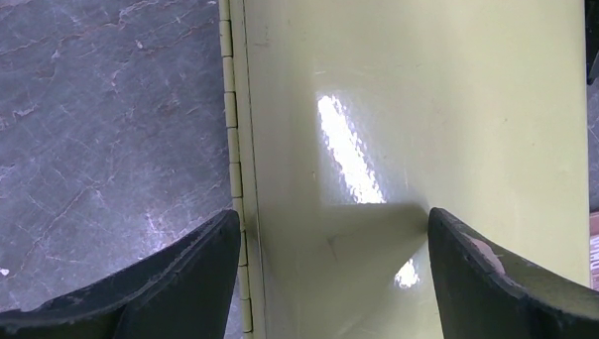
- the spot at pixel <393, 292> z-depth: 5.7 in
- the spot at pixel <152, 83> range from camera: 12.4 in
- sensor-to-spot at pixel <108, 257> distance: 12.5 in
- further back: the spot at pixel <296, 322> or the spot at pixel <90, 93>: the spot at pixel <90, 93>
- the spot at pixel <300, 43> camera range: 5.1 in
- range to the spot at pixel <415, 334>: 5.8 in
